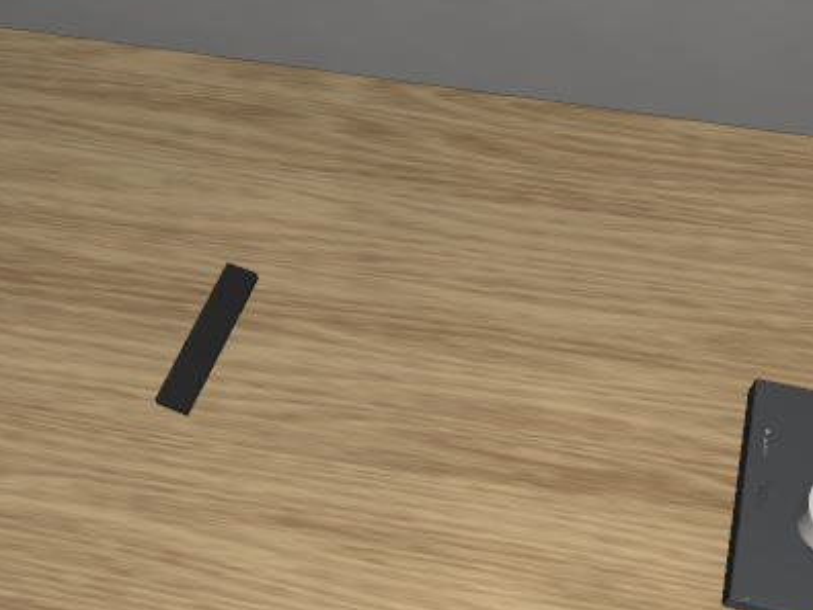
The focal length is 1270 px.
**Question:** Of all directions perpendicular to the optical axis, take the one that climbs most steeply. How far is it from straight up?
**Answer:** 63°.

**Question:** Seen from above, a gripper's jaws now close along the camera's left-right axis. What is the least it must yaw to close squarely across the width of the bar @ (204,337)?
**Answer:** 19°.

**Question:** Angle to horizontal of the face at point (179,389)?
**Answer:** 0°.

